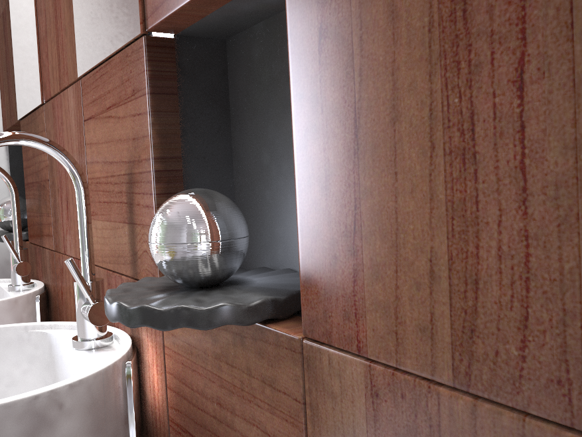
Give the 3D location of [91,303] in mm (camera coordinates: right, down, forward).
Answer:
(-275, 116, 810)

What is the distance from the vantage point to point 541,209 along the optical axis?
29 centimetres

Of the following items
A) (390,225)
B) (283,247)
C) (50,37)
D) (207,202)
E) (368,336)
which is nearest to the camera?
(390,225)

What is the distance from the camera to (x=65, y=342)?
0.88 metres

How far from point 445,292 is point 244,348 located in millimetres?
269

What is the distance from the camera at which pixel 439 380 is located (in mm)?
358

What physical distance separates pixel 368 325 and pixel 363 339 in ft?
0.04

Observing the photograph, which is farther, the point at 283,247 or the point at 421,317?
the point at 283,247

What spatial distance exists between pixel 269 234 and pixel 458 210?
1.38 ft

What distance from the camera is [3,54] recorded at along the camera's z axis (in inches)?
65.4

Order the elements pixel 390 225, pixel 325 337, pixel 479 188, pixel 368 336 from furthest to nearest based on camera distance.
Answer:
pixel 325 337 > pixel 368 336 > pixel 390 225 > pixel 479 188

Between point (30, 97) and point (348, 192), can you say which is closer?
point (348, 192)

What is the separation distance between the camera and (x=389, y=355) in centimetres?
39

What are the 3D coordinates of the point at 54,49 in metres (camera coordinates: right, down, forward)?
(-0.46, -0.33, 1.13)

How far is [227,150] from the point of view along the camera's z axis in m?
0.80

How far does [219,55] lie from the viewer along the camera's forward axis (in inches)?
31.0

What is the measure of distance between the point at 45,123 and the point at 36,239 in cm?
33

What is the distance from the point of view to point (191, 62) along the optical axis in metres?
0.76

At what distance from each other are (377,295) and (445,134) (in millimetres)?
121

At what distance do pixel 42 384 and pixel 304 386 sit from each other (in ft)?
2.14

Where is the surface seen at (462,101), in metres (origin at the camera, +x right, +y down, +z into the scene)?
(0.09, -0.06, 0.33)

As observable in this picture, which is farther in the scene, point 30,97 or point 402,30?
point 30,97

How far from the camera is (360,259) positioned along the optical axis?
41 centimetres
